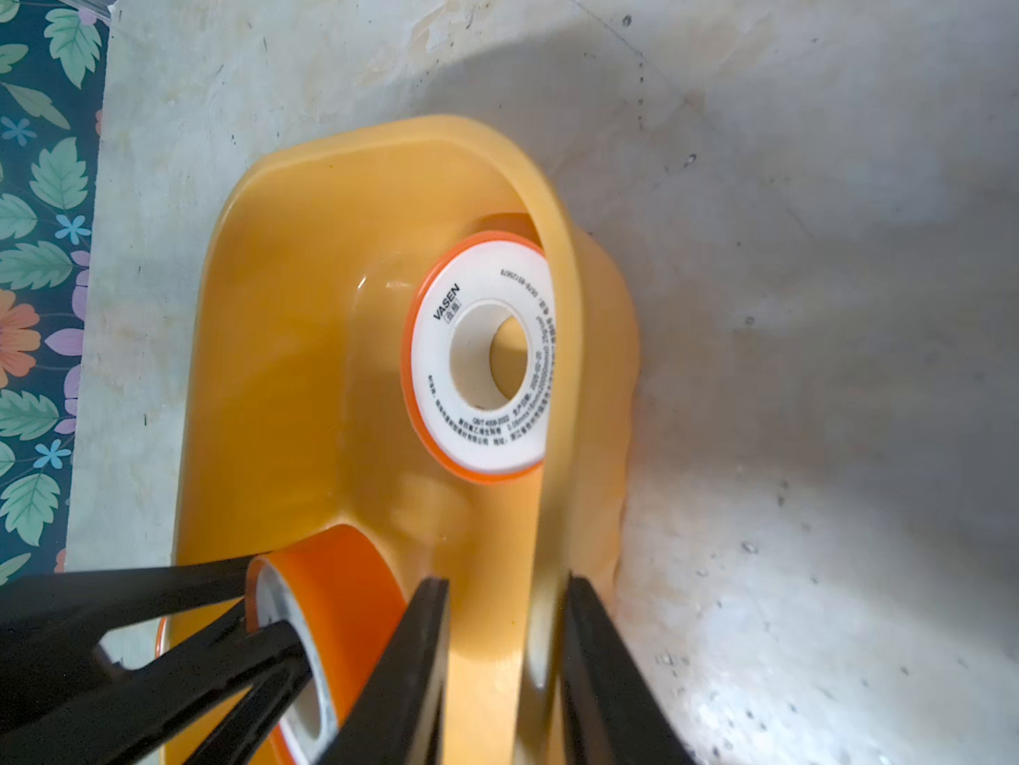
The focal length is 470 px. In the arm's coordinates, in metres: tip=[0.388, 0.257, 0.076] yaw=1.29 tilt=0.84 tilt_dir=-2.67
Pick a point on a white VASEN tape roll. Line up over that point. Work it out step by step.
White VASEN tape roll: pixel (488, 285)
Where the gripper would land: (605, 536)
Offset right in the image: about -0.020 m
Offset up in the image: about 0.069 m
Image right, in the arm's axes = (cos(yaw), sin(yaw)) = (cos(1.29), sin(1.29)) = (0.277, 0.961)
Image up, in the arm's axes = (-sin(yaw), cos(yaw)) = (-0.961, 0.277)
Move = offset right * image right + offset up * image up = -0.020 * (0.277, 0.961) + 0.069 * (-0.961, 0.277) = (-0.072, 0.000) m
New position = tip + move = (0.388, 0.257) + (-0.072, 0.000) = (0.316, 0.257) m
Length of the move = sqrt((-0.072)^2 + 0.000^2) = 0.072 m
Lined up to begin with (within 0.02 m)? 0.072 >= 0.02, so no
